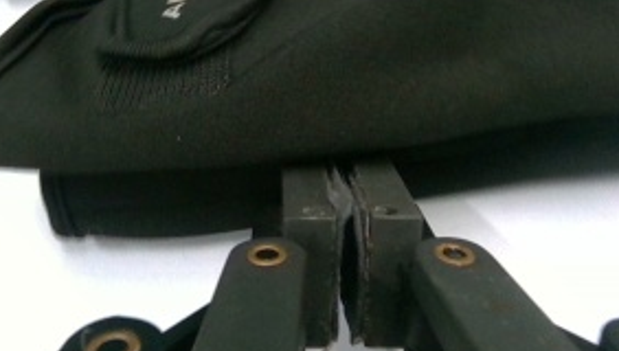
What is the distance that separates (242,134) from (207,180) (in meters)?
0.018

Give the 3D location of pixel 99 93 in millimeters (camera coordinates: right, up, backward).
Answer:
(-45, 18, -100)

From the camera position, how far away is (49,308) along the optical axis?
0.106 meters

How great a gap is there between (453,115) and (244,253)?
2.07 inches

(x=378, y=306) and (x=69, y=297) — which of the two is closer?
(x=378, y=306)

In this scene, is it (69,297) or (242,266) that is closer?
(242,266)

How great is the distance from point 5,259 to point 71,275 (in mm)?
21

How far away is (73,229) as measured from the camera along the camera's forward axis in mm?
112

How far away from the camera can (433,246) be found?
0.244 ft

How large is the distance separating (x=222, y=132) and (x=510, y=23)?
6.7 centimetres

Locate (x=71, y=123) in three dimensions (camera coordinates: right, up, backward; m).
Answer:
(-0.050, 0.011, -0.098)

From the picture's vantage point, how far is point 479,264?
0.071 meters

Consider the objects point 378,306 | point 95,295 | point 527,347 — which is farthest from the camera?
point 95,295

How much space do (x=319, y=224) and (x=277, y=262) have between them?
0.43 inches

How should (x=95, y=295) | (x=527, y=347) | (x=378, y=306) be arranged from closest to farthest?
(x=527, y=347) < (x=378, y=306) < (x=95, y=295)

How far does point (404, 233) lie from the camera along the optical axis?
0.252 ft

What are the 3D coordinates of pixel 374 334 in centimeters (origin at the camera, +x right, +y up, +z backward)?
(1.1, -2.6, -8.1)

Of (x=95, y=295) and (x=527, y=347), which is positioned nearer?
(x=527, y=347)

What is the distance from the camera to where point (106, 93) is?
0.326 feet

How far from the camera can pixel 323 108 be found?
95 mm

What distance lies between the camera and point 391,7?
0.097m

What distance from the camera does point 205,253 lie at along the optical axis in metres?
0.109

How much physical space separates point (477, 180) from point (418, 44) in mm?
38
